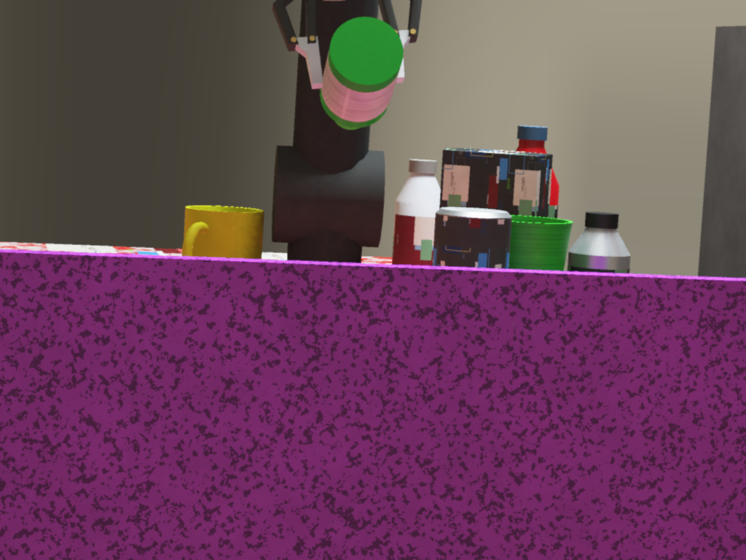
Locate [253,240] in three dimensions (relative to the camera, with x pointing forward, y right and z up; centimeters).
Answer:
(206.7, -11.6, 3.9)

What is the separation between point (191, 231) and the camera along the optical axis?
2.028 m

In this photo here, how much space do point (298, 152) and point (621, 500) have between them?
0.664 meters

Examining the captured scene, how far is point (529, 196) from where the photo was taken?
6.584 feet

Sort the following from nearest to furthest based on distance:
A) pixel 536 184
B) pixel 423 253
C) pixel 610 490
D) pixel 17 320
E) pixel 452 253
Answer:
pixel 17 320
pixel 610 490
pixel 452 253
pixel 536 184
pixel 423 253

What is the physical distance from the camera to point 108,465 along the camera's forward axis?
1405 mm

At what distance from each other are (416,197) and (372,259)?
0.444 m

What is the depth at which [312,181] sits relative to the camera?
2.014 m

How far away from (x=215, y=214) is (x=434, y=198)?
297 millimetres

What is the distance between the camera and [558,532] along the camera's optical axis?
1.472 meters

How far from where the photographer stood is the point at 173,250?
2.645 metres

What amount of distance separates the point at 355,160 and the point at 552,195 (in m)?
0.215

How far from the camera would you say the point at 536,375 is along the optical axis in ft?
4.778

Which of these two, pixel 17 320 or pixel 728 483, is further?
pixel 728 483

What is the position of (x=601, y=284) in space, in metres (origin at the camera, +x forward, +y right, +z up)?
(1.458, 0.157, -0.003)

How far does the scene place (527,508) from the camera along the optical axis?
4.808ft
